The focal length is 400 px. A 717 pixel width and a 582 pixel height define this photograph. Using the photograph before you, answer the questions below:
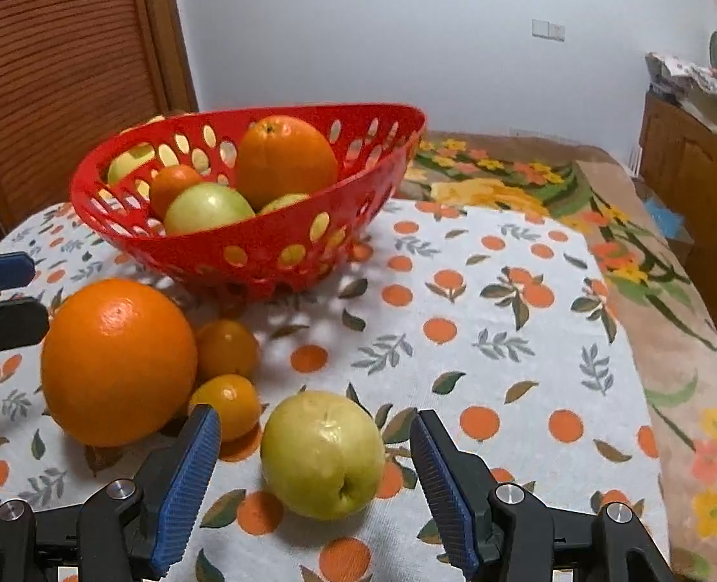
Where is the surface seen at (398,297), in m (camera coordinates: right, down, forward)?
(0.026, 0.004, 0.261)

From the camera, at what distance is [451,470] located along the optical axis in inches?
3.47

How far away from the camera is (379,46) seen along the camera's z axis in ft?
5.760

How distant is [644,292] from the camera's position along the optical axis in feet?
2.155

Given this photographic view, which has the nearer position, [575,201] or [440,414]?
[440,414]

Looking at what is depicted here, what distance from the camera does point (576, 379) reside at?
20.3cm

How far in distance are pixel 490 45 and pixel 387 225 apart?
1.865 meters

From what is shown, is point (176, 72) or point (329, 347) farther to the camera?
point (176, 72)

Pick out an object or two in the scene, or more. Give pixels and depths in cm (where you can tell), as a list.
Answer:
- slatted wooden door [4, 78]
- yellow-green fruit [322, 454]: 13.0 cm

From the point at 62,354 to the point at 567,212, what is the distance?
1045 millimetres

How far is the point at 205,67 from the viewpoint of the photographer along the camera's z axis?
1.959 meters

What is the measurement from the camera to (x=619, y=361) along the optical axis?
209 millimetres

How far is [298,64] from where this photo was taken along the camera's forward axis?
6.199 ft

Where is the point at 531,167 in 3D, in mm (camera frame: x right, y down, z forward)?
(543, -383, 1112)

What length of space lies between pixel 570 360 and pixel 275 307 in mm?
192

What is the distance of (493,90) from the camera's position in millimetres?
1781

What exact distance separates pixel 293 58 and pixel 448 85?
0.834 meters
